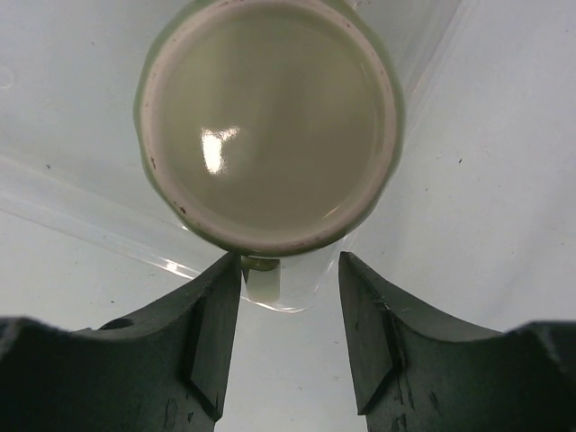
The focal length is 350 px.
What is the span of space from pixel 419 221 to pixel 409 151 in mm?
41

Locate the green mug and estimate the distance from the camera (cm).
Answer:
[267, 121], 10.2 cm

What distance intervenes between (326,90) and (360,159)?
0.073 ft

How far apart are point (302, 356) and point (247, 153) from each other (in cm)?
16.3

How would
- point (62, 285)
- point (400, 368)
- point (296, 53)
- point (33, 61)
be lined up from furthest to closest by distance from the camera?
point (62, 285) → point (33, 61) → point (296, 53) → point (400, 368)

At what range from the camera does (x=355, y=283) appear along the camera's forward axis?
0.11 meters

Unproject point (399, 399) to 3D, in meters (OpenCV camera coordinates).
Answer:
(0.022, 0.037, 0.072)

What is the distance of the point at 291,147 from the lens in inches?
4.09

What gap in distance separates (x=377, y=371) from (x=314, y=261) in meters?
0.12

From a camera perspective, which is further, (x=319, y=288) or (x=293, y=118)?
(x=319, y=288)

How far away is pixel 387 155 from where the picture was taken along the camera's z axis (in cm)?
10.6

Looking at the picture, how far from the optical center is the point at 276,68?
9.9 cm

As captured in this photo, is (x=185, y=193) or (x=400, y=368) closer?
(x=400, y=368)

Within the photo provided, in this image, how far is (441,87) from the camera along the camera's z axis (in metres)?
0.18

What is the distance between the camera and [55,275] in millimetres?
205

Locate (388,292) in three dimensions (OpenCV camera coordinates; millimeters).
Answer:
(27, 21, 98)

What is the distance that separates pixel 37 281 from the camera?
205 millimetres

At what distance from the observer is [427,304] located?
8.9cm
